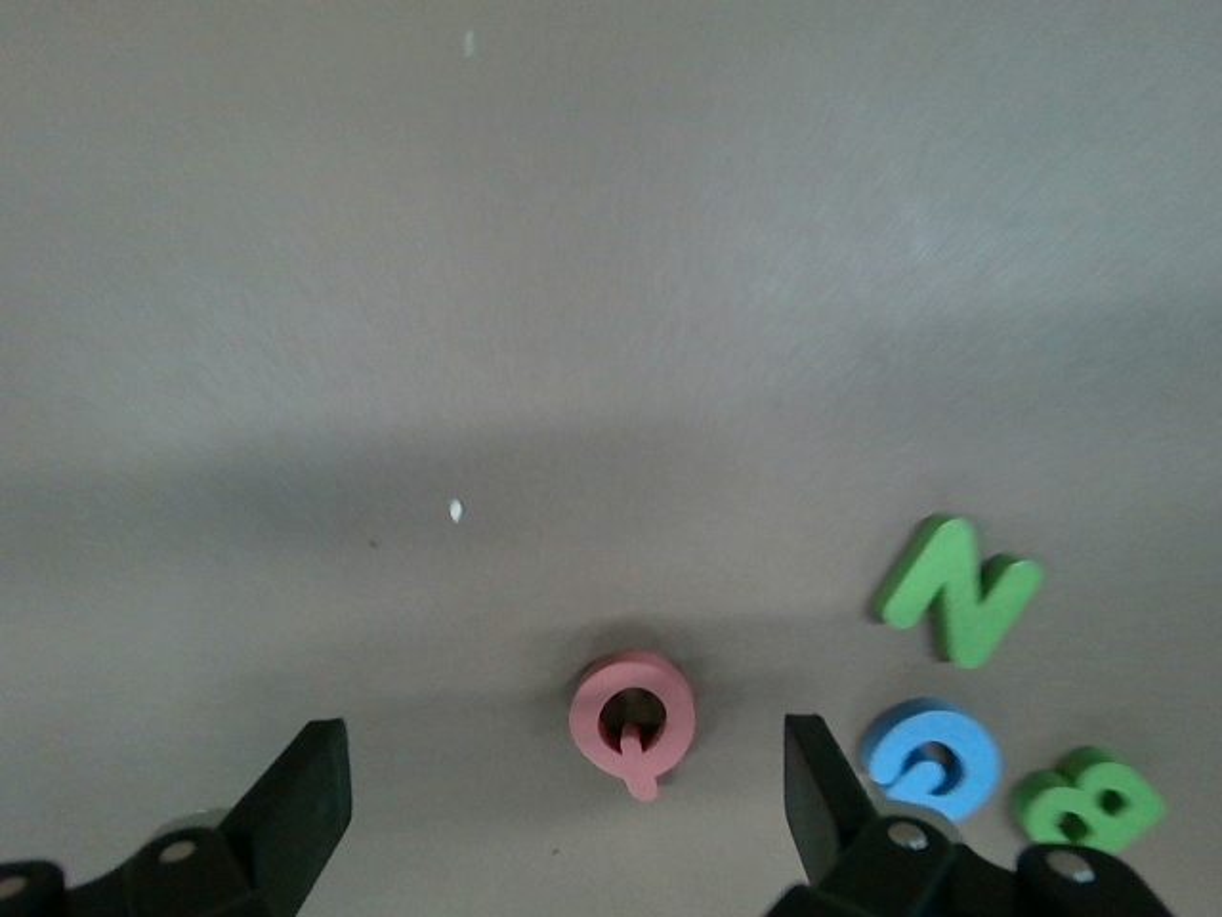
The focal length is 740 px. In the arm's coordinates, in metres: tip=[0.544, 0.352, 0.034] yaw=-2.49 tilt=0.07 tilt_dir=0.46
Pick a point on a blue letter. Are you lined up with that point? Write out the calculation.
Blue letter: at (930, 759)
Spot straight below the gripper: (581, 676)
Error right in the image ≈ 0.092 m
Error up in the image ≈ -0.023 m
Image right, in the arm's axes = (cos(yaw), sin(yaw)) = (cos(-2.49), sin(-2.49)) = (-0.795, -0.606)
Image up, in the arm's axes = (-sin(yaw), cos(yaw)) = (0.606, -0.795)
Move = error right * image right + error up * image up = 0.092 * (-0.795, -0.606) + (-0.023) * (0.606, -0.795) = (-0.087, -0.037) m
Goal = tip + move = (0.544, 0.352) + (-0.087, -0.037) = (0.457, 0.315) m
Length of the move = sqrt((-0.087)^2 + (-0.037)^2) = 0.095 m
Lined up (within 0.02 m)? 0.095 >= 0.02, so no
